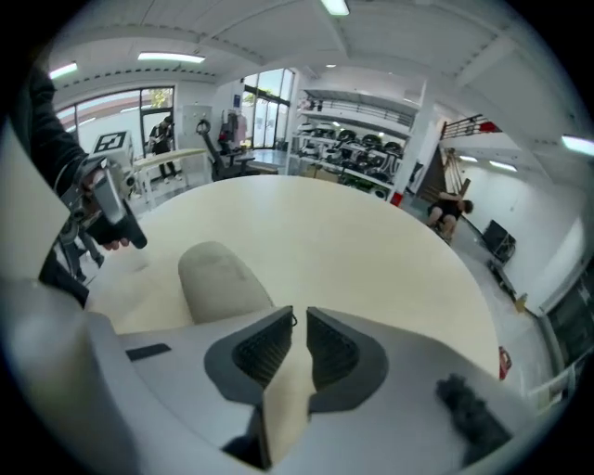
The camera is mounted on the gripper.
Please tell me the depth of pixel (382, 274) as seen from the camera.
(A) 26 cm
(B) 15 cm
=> A
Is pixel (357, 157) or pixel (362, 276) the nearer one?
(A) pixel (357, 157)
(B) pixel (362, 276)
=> B
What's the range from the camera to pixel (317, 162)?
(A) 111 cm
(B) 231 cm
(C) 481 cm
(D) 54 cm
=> B
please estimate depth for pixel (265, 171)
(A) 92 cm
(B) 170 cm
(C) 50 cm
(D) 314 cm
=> D
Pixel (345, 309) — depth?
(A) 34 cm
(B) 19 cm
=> B
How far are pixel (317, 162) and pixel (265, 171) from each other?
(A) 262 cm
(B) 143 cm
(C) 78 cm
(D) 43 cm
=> B
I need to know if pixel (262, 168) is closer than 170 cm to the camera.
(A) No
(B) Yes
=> A
